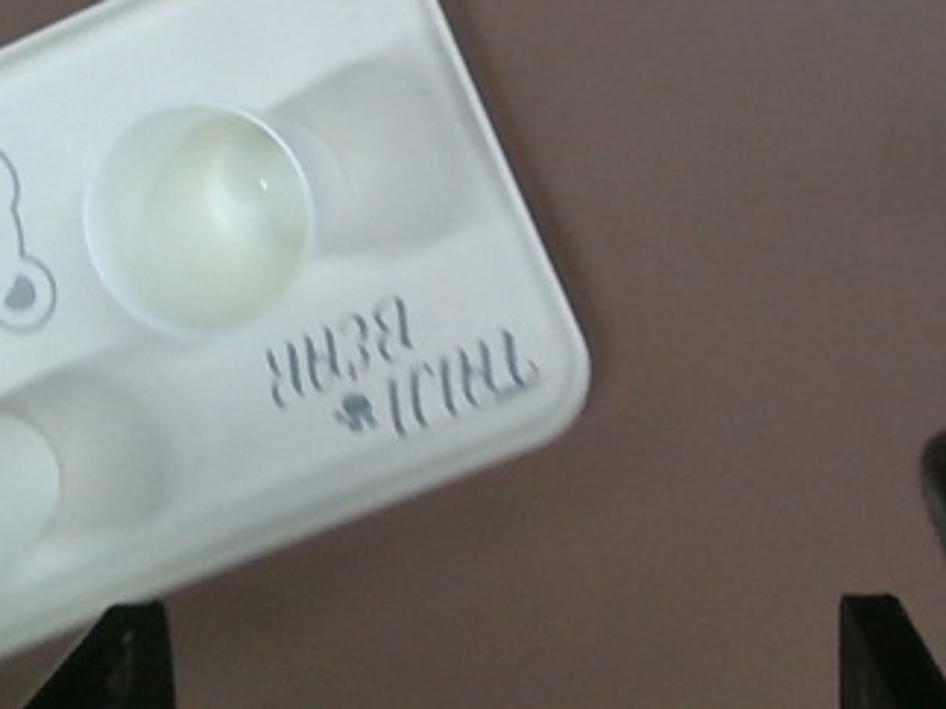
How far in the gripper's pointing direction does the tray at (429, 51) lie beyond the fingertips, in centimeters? 27.6
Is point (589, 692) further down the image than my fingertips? yes
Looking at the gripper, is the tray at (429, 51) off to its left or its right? left
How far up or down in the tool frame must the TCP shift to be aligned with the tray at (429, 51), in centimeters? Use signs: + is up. 8.5
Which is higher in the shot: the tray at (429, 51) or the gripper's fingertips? the tray at (429, 51)
